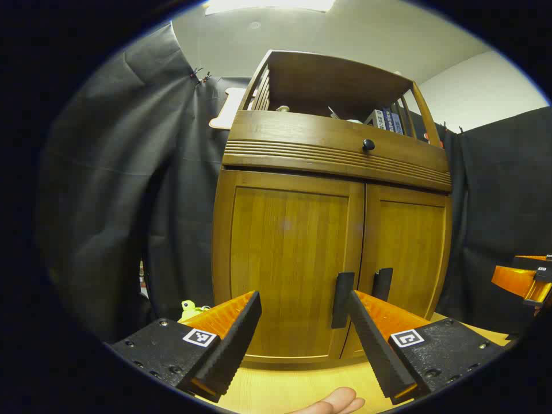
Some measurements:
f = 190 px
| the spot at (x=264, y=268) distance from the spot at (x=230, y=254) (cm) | 6.1 |
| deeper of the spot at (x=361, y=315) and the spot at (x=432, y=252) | spot at (x=432, y=252) |
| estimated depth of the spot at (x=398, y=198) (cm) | 30.6 |
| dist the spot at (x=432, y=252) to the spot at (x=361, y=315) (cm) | 35.1 |
